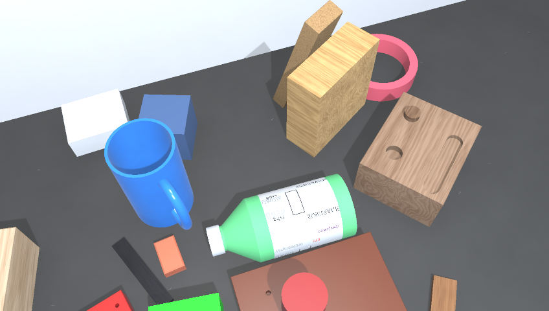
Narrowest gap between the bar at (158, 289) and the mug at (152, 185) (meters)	0.03
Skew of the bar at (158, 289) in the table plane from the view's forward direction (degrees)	41
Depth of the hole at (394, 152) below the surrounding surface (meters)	0.01
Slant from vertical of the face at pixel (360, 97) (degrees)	0
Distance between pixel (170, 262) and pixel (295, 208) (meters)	0.14
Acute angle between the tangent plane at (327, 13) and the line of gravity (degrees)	74
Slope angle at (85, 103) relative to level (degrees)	0
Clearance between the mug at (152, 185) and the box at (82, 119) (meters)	0.06
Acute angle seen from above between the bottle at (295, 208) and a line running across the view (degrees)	16
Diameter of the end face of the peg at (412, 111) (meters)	0.02
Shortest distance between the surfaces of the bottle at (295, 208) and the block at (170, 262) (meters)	0.03
